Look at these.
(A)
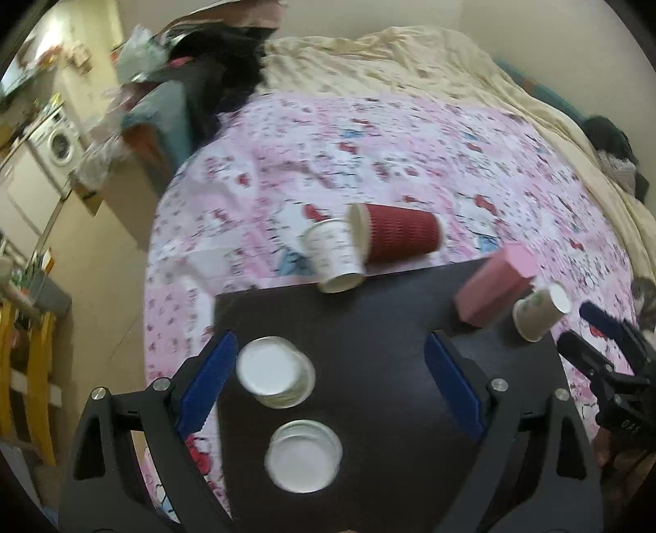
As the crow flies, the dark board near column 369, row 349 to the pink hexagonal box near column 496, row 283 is 16 centimetres.
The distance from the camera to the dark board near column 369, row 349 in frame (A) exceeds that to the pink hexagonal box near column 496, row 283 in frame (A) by 5 centimetres.
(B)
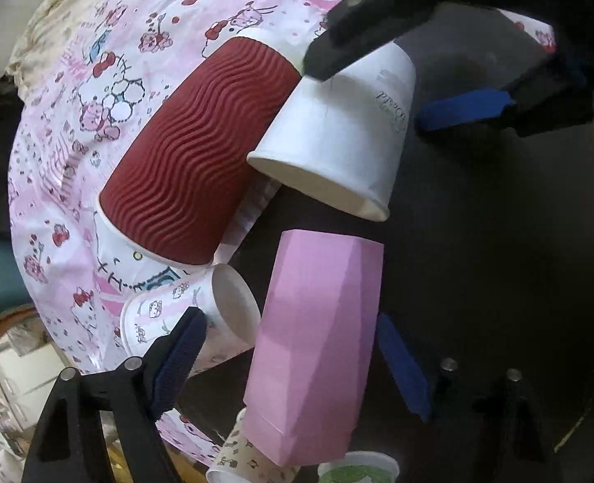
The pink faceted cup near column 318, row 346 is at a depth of 10 centimetres.
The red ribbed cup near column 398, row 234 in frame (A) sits 30 centimetres from the camera.
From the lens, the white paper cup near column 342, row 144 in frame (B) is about 8 centimetres away.
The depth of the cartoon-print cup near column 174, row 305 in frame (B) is 12 centimetres.
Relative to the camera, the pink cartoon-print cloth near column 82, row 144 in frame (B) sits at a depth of 20 centimetres.
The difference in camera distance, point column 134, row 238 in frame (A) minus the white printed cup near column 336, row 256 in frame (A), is 48 centimetres.
